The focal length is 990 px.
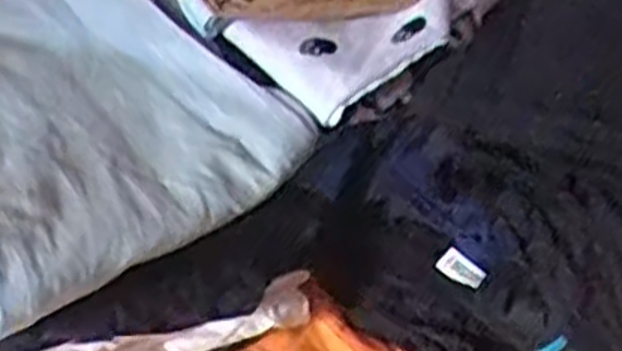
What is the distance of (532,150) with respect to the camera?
581mm

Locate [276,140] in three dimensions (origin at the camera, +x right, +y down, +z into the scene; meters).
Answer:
(-0.022, -0.022, 0.615)

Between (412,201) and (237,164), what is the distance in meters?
0.121

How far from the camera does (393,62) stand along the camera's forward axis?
24.64 inches

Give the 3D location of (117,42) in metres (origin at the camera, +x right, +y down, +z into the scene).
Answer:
(-0.132, -0.090, 0.670)

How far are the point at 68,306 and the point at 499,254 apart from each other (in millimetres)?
265

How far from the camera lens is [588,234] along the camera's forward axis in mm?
576

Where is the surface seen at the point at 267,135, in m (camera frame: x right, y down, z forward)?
(-0.027, -0.025, 0.614)

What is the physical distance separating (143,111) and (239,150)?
0.236ft

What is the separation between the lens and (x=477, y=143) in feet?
1.975

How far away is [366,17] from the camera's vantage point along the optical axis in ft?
2.151

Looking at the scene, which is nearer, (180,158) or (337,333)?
(180,158)

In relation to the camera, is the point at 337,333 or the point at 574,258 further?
the point at 337,333

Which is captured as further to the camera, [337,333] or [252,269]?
[337,333]

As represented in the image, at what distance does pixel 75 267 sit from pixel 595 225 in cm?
29.3

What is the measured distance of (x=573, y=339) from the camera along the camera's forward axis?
610 mm

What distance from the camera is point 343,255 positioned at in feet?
2.231

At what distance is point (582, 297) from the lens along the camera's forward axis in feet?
1.951

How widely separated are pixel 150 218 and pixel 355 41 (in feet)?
0.620

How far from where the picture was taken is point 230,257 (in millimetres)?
591

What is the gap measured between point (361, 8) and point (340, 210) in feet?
0.445
